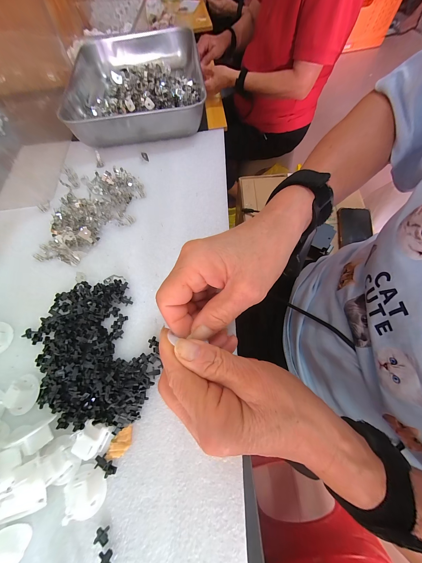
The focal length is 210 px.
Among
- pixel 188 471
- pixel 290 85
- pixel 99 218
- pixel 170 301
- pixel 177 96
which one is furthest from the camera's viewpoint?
pixel 290 85

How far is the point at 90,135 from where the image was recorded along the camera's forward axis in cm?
28.1

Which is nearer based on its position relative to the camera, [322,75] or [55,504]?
[55,504]

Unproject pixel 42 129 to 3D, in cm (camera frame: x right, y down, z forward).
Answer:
(-26.1, -23.5, 31.9)

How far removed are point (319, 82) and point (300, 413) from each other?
978 mm

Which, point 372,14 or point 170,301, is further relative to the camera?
point 372,14

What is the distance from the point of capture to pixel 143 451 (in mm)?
169

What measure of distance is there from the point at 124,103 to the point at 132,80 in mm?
33

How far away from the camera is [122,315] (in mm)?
212

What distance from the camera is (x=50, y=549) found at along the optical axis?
5.97 inches

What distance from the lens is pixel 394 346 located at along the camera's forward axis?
0.612 feet

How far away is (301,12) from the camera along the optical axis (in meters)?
0.55

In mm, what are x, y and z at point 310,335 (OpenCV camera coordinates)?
(135, 73, 278)

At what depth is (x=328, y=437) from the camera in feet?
0.41

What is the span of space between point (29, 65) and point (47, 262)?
0.41 meters

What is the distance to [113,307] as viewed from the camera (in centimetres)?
21.4

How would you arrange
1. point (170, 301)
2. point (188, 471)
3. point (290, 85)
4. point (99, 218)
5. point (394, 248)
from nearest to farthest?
point (170, 301) < point (188, 471) < point (394, 248) < point (99, 218) < point (290, 85)

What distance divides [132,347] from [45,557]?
0.15 metres

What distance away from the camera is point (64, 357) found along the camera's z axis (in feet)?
0.63

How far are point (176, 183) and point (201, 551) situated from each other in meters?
0.35

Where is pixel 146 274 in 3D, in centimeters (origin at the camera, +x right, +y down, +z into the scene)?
(-7.2, -0.8, 22.9)

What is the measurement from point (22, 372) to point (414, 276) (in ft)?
1.19

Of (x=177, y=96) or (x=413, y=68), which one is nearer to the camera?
(x=413, y=68)
